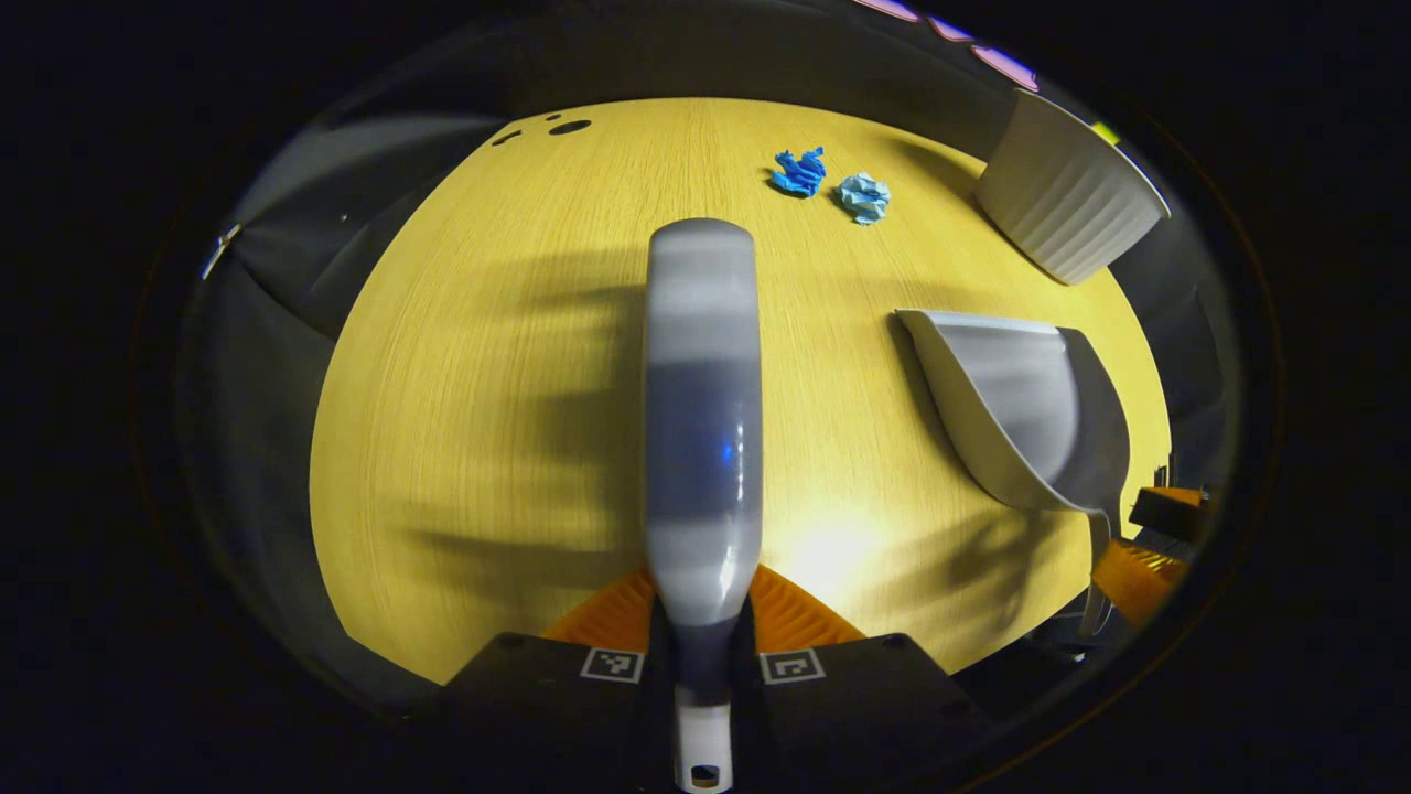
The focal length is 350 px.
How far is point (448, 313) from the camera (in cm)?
18.2
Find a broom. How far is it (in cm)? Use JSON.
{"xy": [702, 409], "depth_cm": 10.4}
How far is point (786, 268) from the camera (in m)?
0.198
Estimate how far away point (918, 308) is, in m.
0.196
